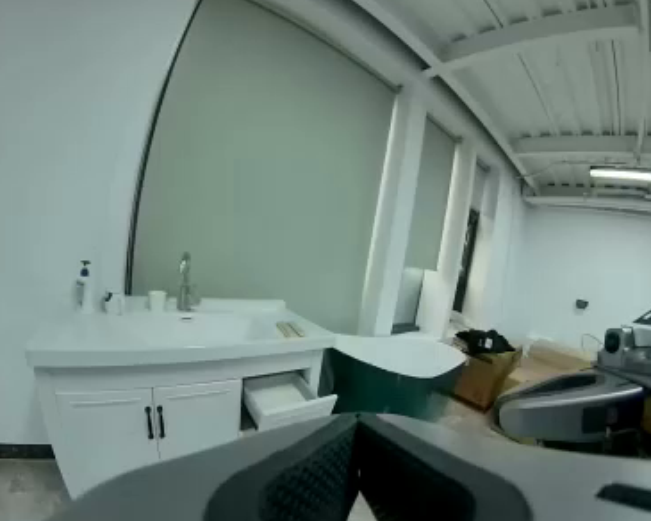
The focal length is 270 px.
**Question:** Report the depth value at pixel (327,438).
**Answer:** Approximately 0.3 feet

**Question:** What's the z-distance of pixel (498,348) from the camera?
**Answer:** Approximately 6.3 feet

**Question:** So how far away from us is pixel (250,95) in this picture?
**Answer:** Approximately 4.6 feet

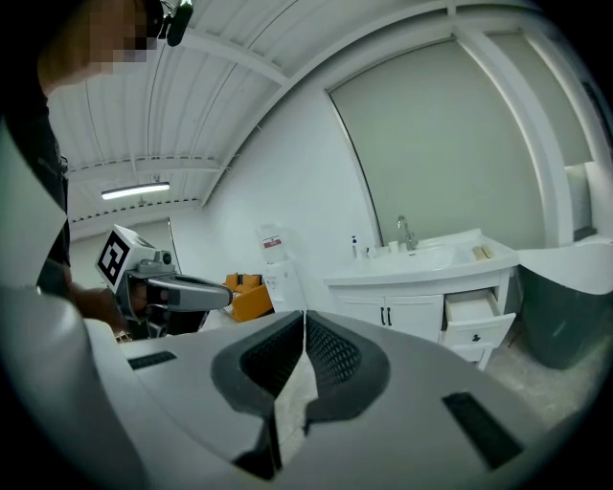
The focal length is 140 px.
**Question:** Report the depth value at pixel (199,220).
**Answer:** Approximately 11.8 feet

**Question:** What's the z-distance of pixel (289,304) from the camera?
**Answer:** Approximately 5.3 feet

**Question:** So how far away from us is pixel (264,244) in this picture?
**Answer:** Approximately 5.3 feet

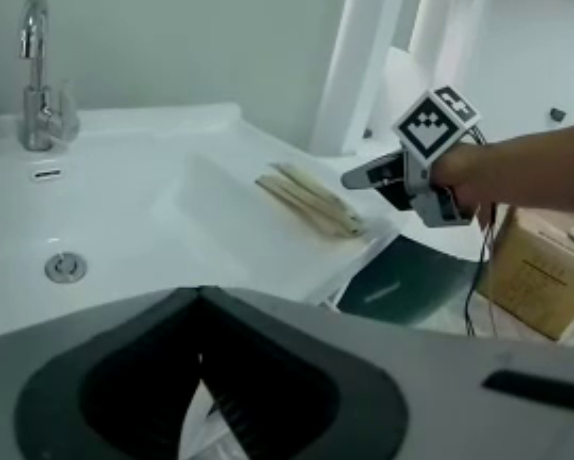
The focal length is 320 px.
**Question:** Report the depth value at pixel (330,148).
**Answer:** Approximately 5.3 feet

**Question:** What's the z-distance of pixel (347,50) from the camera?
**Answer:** Approximately 4.5 feet

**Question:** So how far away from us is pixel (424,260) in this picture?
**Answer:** Approximately 3.0 feet

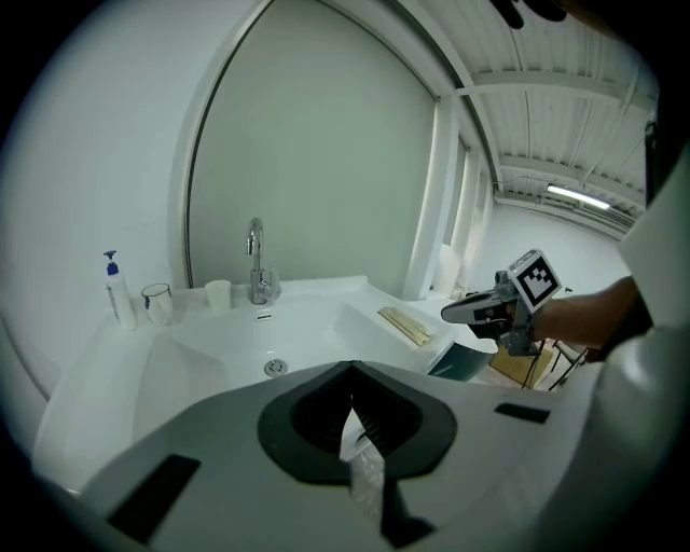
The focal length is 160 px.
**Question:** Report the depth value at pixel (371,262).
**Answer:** Approximately 3.7 feet

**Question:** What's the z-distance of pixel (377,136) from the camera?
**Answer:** Approximately 2.7 feet

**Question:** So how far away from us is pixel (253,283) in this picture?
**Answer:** Approximately 1.5 feet

